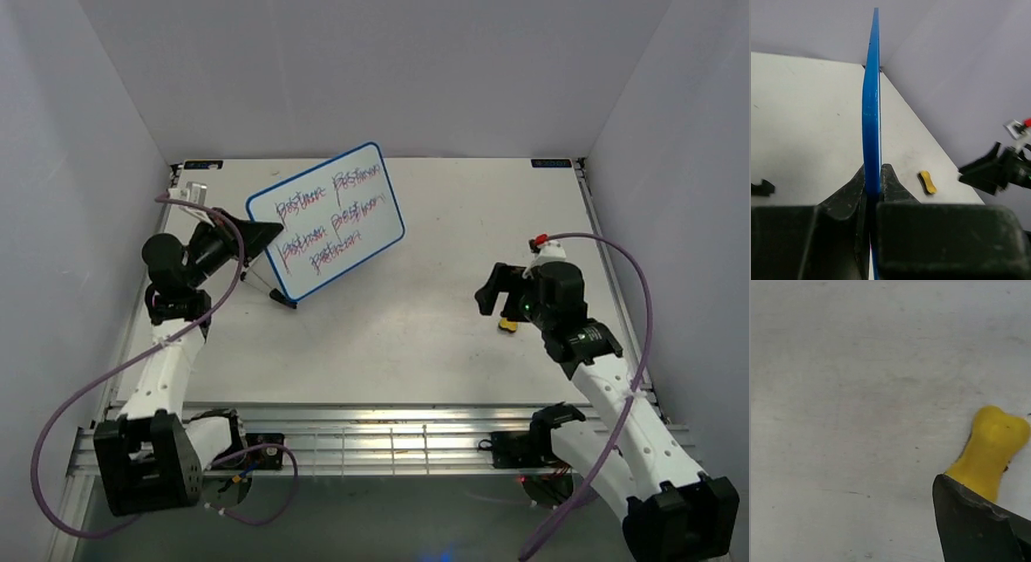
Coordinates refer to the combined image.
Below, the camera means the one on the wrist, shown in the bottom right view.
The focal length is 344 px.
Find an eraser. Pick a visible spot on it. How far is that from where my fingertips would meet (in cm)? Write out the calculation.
Where the fingertips would meet: at (838, 483), depth: about 14.9 cm
Eraser: at (993, 448), depth: about 24.0 cm
Forward = object depth - fingertip depth = 24.0 - 14.9 = 9.1 cm
Right of the fingertips: about 10.5 cm
Down from the fingertips: about -1.4 cm
Total distance = sqrt(forward^2 + right^2 + down^2) = sqrt(9.1^2 + 10.5^2 + (-1.4)^2) = 14.0 cm
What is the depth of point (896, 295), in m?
0.29
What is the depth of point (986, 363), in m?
0.26
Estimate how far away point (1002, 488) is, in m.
0.25
